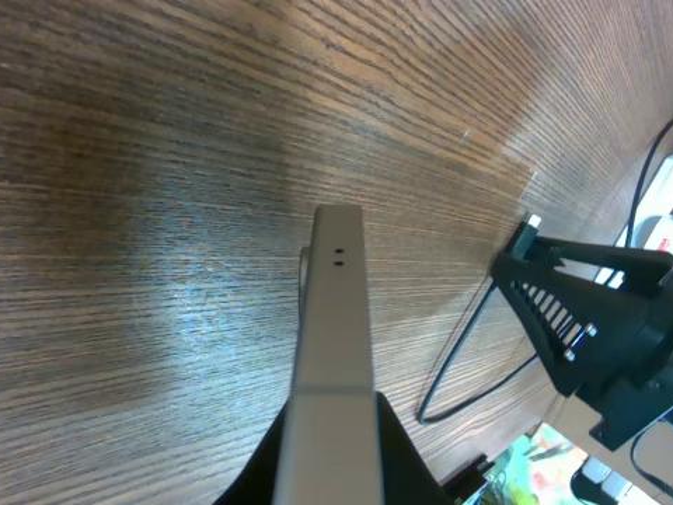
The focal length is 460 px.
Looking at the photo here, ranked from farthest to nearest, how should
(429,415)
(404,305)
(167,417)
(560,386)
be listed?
(429,415)
(560,386)
(404,305)
(167,417)

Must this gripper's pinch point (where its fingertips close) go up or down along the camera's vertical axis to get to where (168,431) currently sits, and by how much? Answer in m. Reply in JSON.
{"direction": "down", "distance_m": 0.024}

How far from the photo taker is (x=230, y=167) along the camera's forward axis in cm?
11.3

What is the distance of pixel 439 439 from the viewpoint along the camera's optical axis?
400 millimetres

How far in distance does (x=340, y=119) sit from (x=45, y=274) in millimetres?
82

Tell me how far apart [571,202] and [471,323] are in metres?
0.114

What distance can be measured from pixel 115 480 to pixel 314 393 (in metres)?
0.108

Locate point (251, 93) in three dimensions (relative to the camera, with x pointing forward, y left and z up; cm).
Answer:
(10.6, 2.0, 3.7)

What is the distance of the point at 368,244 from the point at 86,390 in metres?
0.100

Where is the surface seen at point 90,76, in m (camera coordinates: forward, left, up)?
(0.083, 0.045, 0.032)

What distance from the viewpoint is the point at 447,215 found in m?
0.201

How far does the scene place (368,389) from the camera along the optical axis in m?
0.072

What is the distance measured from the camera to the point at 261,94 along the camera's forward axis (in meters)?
0.108

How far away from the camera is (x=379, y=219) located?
0.547ft

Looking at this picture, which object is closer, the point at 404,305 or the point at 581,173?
the point at 404,305

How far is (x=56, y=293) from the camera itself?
99mm

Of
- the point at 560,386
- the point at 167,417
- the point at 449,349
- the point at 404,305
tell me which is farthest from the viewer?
the point at 449,349

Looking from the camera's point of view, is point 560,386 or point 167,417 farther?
point 560,386

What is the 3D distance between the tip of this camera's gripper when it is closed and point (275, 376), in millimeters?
82

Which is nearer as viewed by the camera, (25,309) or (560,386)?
(25,309)

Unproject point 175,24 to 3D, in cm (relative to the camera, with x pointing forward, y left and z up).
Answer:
(8.8, 3.1, 4.4)

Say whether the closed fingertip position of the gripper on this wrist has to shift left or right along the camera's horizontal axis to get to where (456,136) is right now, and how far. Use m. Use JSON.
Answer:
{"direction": "right", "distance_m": 0.046}

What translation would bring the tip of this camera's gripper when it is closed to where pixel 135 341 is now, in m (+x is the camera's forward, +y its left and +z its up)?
(0.025, 0.053, 0.011)

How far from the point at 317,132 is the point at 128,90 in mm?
52

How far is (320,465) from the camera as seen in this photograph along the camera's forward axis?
0.061 meters

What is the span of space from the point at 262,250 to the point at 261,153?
0.100 feet

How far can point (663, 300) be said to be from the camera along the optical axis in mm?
209
